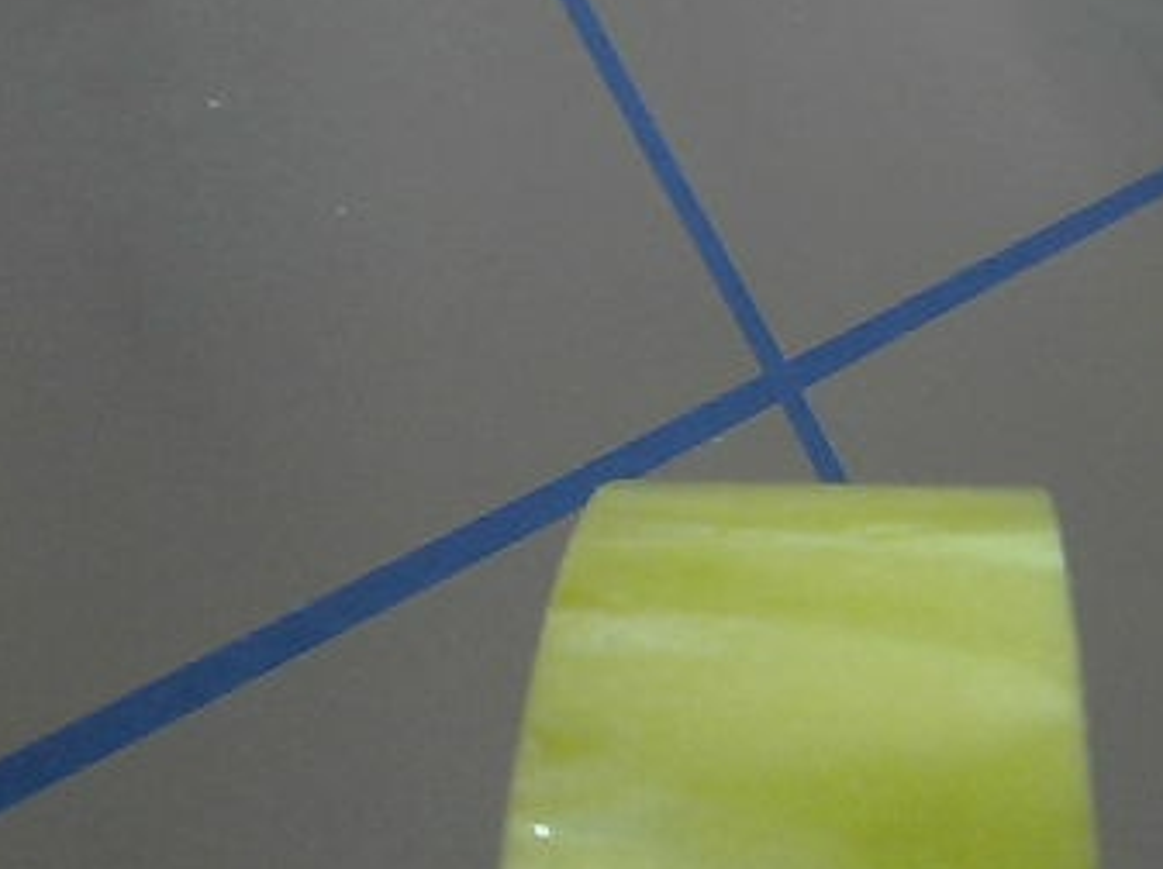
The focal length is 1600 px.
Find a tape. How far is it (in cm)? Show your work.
Pixel: (802, 798)
Opposite edges: (519, 767), (1085, 767)
Apparent size = 1085 - 519 = 566 px
Real size ≈ 4.9 cm
Distance = focal length · real size / apparent size = 1600 · 4.9 / 566 = 13.9 cm
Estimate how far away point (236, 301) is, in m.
0.411
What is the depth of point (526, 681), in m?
0.413
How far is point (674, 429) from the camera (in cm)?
46.8
